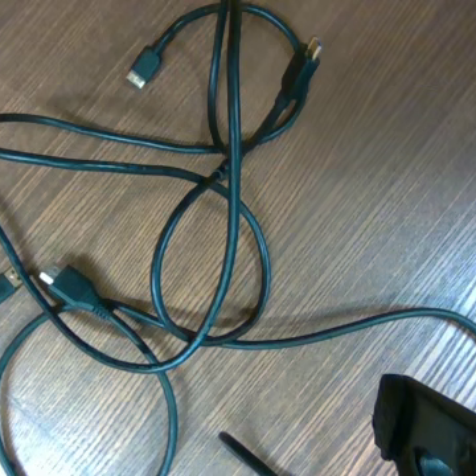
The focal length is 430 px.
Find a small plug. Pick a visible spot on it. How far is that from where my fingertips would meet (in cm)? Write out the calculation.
Where the fingertips would meet: pixel (178, 394), depth ≈ 9.5 cm
Small plug: pixel (147, 65), depth ≈ 29.9 cm
Ahead = object depth - fingertip depth = 29.9 - 9.5 = 20.4 cm
Right of the fingertips ≈ -2.2 cm
Down from the fingertips ≈ -15.5 cm
Straight-line distance = sqrt(ahead^2 + right^2 + down^2) = sqrt(20.4^2 + (-2.2)^2 + (-15.5)^2) = 25.7 cm
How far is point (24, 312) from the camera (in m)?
0.292
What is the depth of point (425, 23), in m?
0.303
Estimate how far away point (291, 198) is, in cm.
29.2
